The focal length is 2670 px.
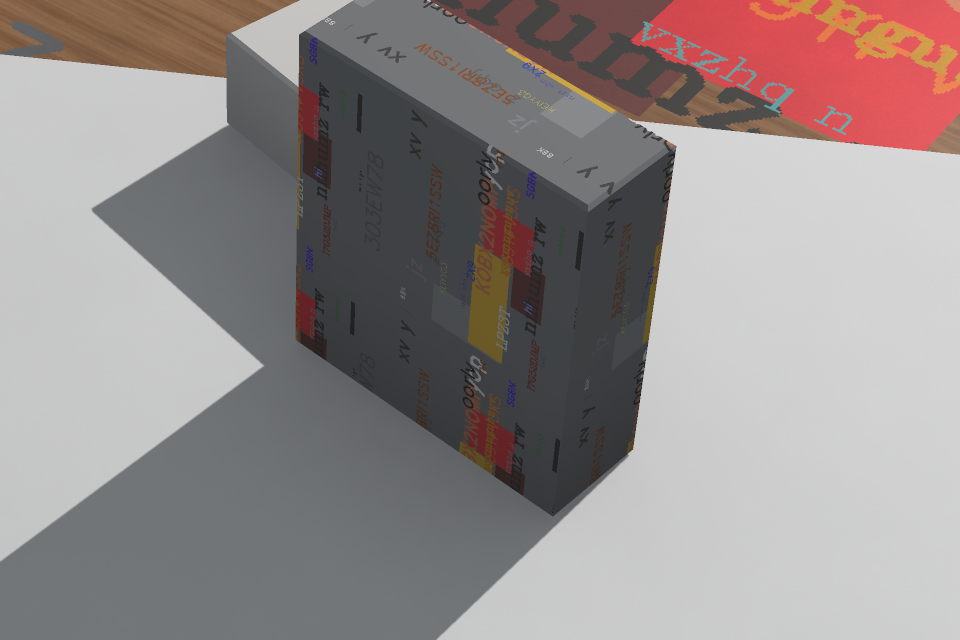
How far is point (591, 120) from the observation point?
494mm

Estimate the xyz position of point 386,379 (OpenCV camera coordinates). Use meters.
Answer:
(-0.019, 0.012, 0.550)

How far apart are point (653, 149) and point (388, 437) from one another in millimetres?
96

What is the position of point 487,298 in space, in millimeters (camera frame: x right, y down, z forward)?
(1, -4, 511)

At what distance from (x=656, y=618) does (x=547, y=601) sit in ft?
0.070

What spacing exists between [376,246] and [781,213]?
0.118 metres

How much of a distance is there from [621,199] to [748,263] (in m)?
0.113

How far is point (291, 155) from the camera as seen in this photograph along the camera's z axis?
0.599 metres

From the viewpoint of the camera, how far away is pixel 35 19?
0.643 metres

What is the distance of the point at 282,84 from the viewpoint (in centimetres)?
58.8

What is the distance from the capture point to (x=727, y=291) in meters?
0.586

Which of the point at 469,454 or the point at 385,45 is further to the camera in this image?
the point at 469,454

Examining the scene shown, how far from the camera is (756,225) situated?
60.2 cm

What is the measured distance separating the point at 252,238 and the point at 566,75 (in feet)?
0.316

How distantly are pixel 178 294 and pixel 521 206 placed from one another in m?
0.113

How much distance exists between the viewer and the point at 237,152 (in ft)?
2.000

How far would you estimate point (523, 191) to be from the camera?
19.17 inches

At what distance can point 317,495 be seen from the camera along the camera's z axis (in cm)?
53.6

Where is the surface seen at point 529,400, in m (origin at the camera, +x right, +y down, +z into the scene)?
(0.010, 0.016, 0.519)
